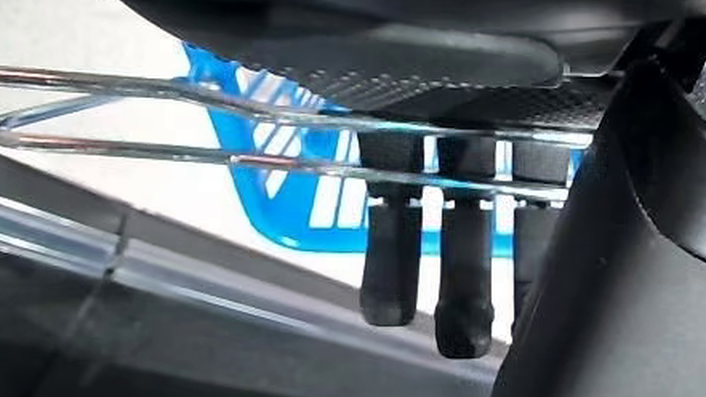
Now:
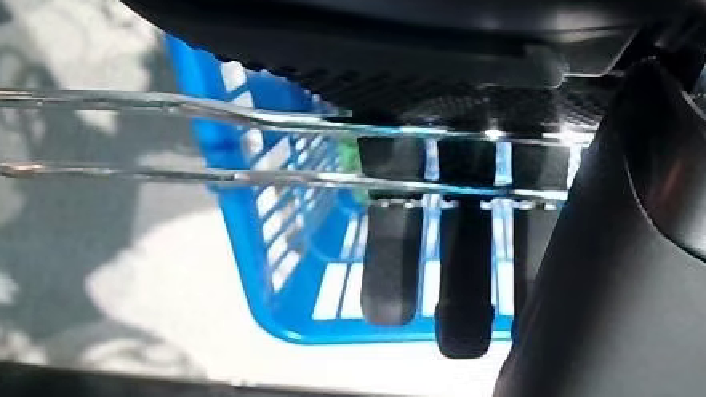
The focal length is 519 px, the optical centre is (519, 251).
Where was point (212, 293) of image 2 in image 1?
[144, 122]
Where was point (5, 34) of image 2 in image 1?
out of view
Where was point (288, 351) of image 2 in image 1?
[200, 192]
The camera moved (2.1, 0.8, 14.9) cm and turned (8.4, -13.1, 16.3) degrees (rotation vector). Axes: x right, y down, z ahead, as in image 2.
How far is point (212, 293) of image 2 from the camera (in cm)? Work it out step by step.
Same point in image 1: (144, 122)
Lens distortion: small
Corrected for the turn = (144, 122) rotated by (-8.4, 13.1, -16.3) degrees = (296, 290)
Parallax in x = 296 - 212 = 84 px
Pixels from centre = 296 - 519 = -223 px
Depth = (focal length × move right - pixels from centre × move ahead) / parallax = (519 × 2.1 - (-223) × 14.9) / 84 = (1089.9 - (-3322.7)) / 84 = 4412.6 / 84 = 52.5 cm
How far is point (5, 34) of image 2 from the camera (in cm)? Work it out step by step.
Same point in image 1: out of view, so can't triangulate
Estimated depth ≈ 39.2 cm
